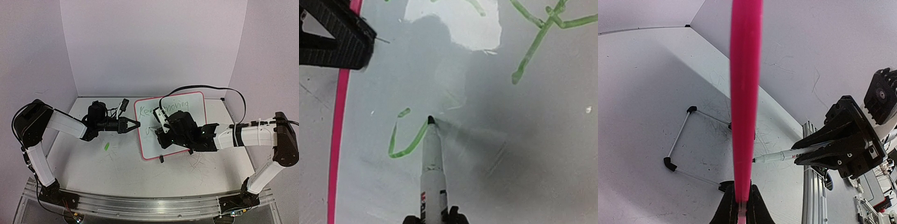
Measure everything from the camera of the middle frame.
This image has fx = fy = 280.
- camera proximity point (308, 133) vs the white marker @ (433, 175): white marker @ (433, 175)
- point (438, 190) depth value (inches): 4.1
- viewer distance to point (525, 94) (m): 0.121
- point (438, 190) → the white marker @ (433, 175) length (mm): 7
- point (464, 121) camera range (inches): 5.2
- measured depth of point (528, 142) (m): 0.130
